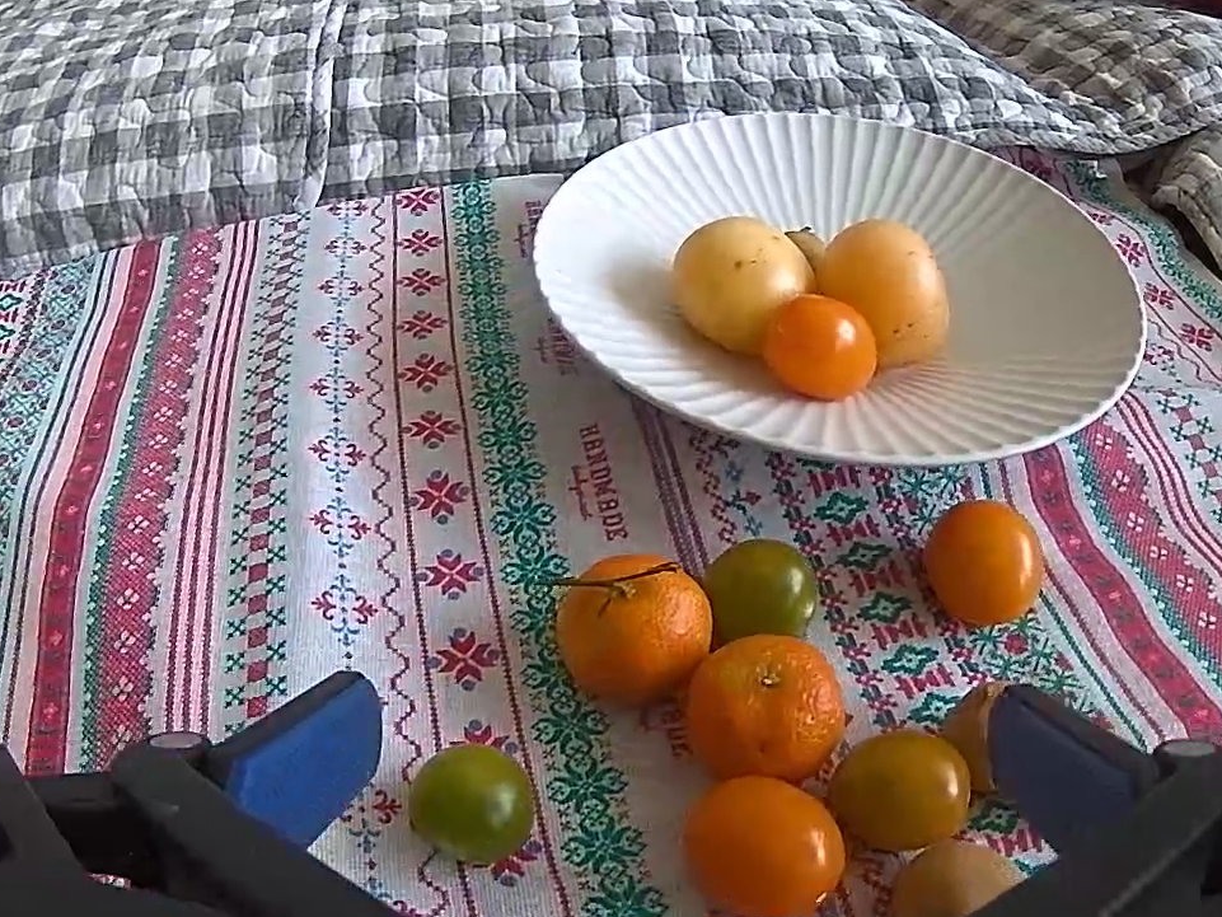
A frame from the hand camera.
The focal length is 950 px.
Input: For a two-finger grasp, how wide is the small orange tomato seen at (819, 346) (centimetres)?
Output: 3.7 cm.
